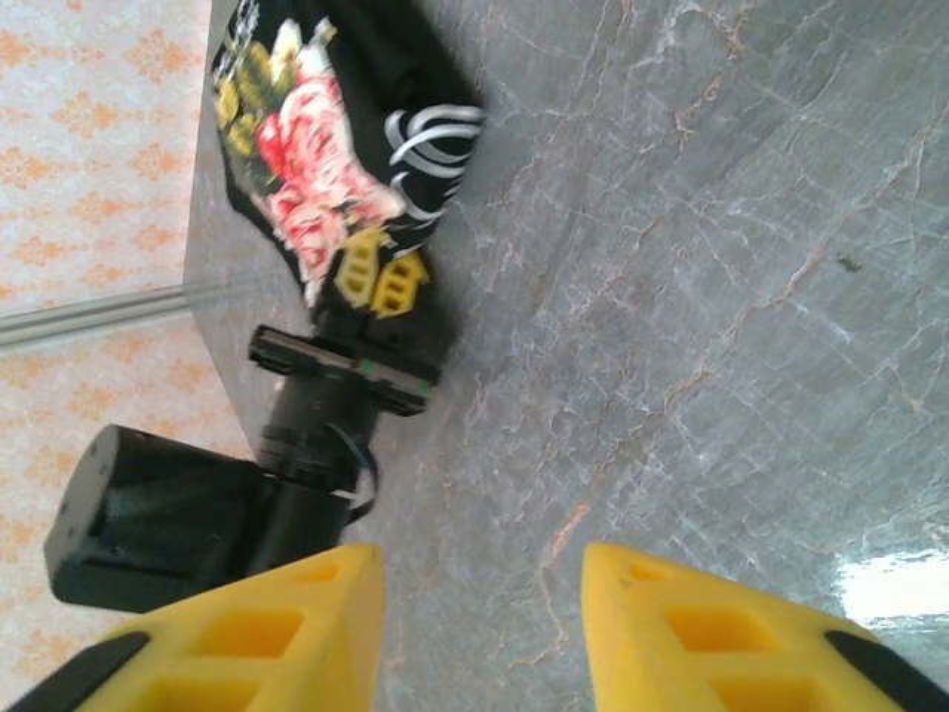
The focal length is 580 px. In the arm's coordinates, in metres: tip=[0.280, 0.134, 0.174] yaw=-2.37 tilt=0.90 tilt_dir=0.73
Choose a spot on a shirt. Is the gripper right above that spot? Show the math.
Shirt: at (319, 163)
Spot straight below the gripper: (868, 335)
Error right in the picture: about -0.273 m
Error up in the picture: about 0.034 m
Picture right, in the arm's axes = (cos(yaw), sin(yaw)) = (cos(-2.37), sin(-2.37)) = (-0.717, -0.697)
Picture up, in the arm's axes = (-sin(yaw), cos(yaw)) = (0.697, -0.717)
Move = error right * picture right + error up * picture up = -0.273 * (-0.717, -0.697) + 0.034 * (0.697, -0.717) = (0.219, 0.166) m
Goal = tip + move = (0.280, 0.134) + (0.219, 0.166) = (0.499, 0.300) m
Length of the move = sqrt(0.219^2 + 0.166^2) = 0.275 m
Lined up (within 0.02 m)? 0.275 >= 0.02, so no
